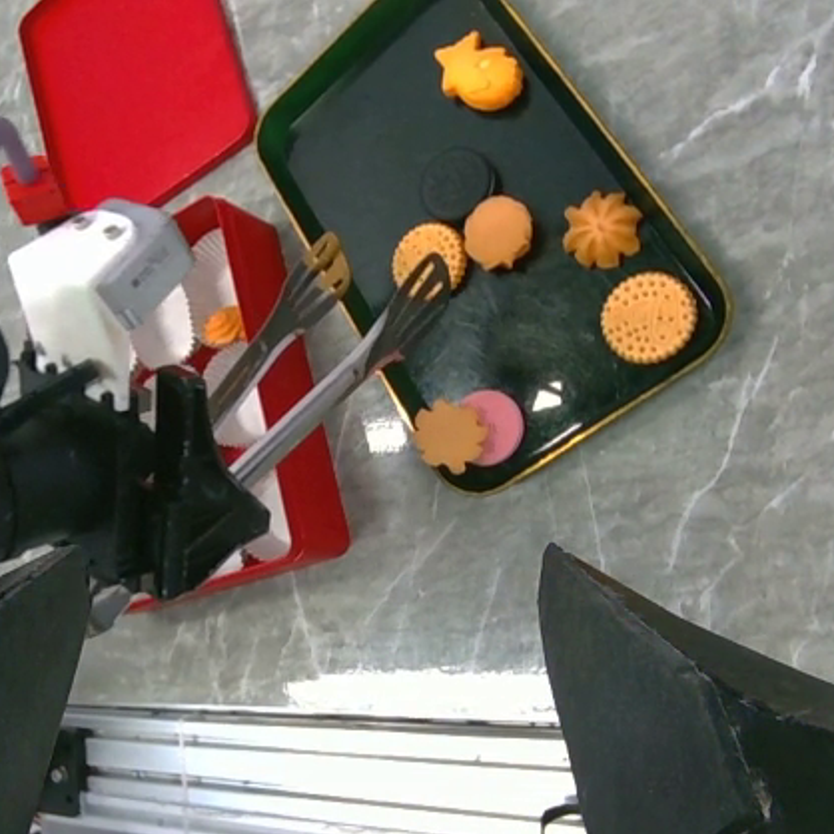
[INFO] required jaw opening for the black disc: 0.046m
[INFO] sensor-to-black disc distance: 0.480m
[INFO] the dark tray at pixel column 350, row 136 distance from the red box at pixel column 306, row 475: 0.234m
